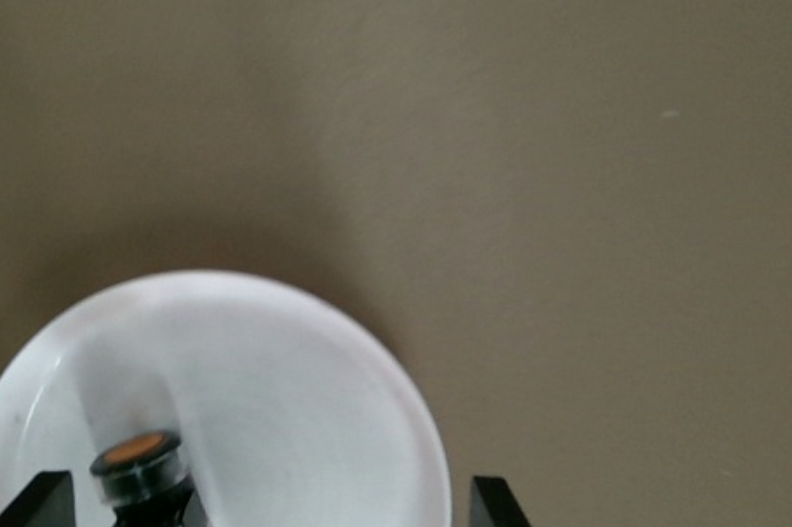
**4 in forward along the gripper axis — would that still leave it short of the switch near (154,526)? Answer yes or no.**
No.

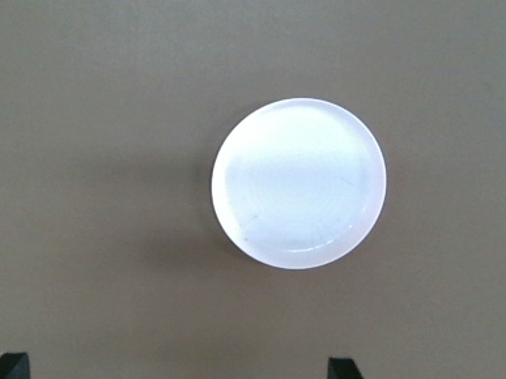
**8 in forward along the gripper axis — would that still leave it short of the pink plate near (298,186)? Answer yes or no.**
Yes.

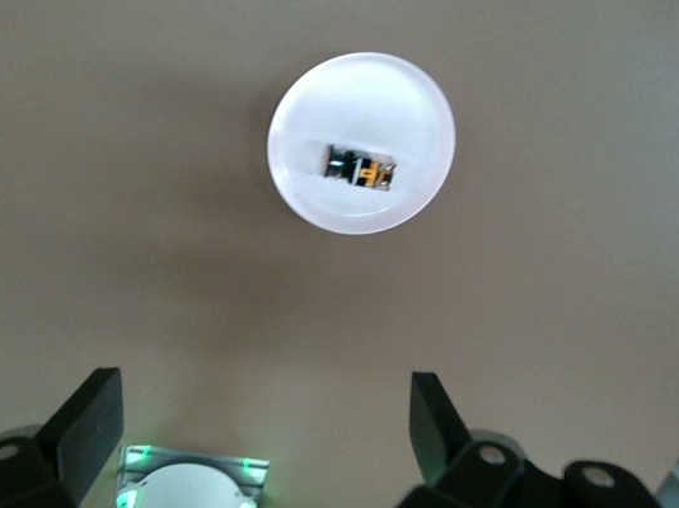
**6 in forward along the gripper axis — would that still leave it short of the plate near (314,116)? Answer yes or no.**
Yes.

